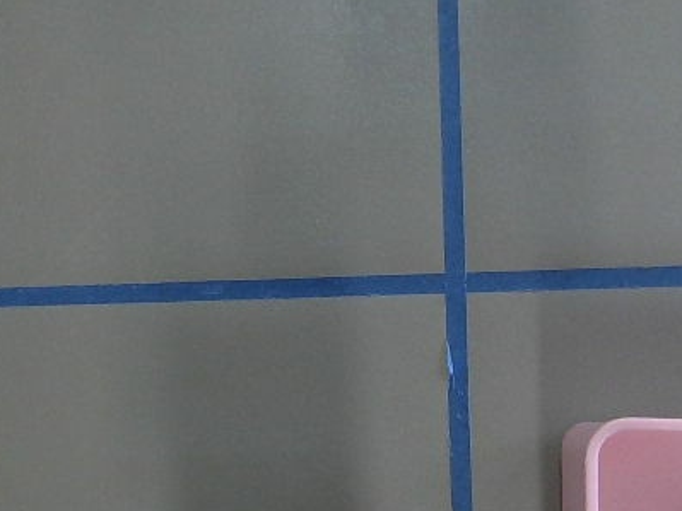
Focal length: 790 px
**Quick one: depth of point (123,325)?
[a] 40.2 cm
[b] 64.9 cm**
[a] 40.2 cm

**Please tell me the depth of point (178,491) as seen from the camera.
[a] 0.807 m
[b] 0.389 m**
[b] 0.389 m

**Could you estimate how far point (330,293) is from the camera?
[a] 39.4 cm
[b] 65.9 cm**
[a] 39.4 cm

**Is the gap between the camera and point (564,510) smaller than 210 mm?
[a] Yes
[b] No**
[b] No

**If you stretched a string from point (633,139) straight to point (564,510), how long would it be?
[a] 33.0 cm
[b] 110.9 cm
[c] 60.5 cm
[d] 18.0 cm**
[d] 18.0 cm

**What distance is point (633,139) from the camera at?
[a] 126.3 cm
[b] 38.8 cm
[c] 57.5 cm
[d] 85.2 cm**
[b] 38.8 cm

